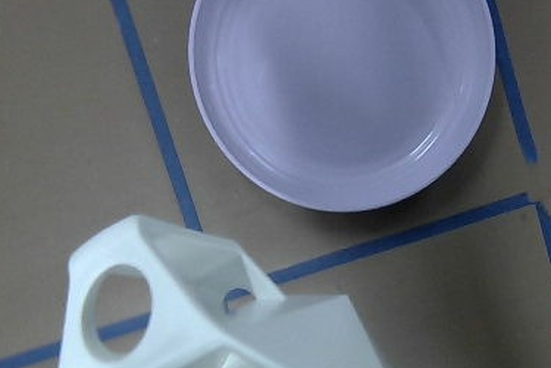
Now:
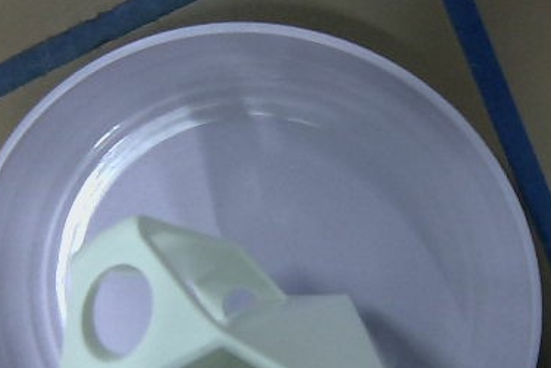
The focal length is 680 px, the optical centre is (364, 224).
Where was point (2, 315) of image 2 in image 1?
[205, 37]
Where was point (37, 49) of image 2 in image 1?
out of view
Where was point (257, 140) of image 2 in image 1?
out of view
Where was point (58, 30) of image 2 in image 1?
out of view
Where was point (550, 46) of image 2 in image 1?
out of view
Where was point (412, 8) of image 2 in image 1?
out of view
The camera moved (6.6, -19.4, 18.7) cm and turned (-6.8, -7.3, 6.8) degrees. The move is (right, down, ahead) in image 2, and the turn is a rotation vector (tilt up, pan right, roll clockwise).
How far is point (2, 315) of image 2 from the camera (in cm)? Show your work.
Match in image 1: (205, 37)
Lens distortion: small
Corrected for the turn = (205, 37) rotated by (6.8, 7.3, -6.8) degrees = (264, -32)
Parallax in y = -32 − 315 = -347 px
Pixels from centre = -32 − 224 = -256 px
Depth = (focal length × move down − pixels from centre × move ahead) ÷ parallax = (680 × (-19.4) − (-256) × 18.7) ÷ (-347) = (-13192 − (-4787.2)) ÷ (-347) = -8404.8 ÷ (-347) = 24.2 cm
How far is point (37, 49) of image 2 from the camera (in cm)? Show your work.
Match in image 1: out of view, so can't triangulate
Depth by eye ≈ 23.9 cm
